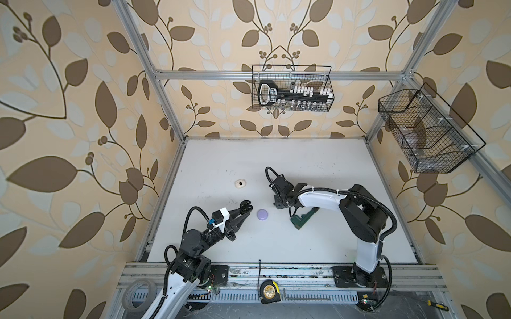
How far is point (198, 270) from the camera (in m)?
0.601
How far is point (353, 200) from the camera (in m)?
0.550
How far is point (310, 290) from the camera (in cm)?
72.2
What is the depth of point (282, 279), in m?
0.751
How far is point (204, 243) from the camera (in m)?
0.606
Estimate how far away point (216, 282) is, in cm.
73.5
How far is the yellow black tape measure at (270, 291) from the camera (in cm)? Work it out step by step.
Endpoints: (259, 291), (280, 291)
True size ≈ 7.4 cm
Size in pixels = 280 - 259 = 21 px
Focal length ≈ 200 px
Depth = focal length · true size / size in pixels = 200 · 7.4 / 21 = 70.5 cm
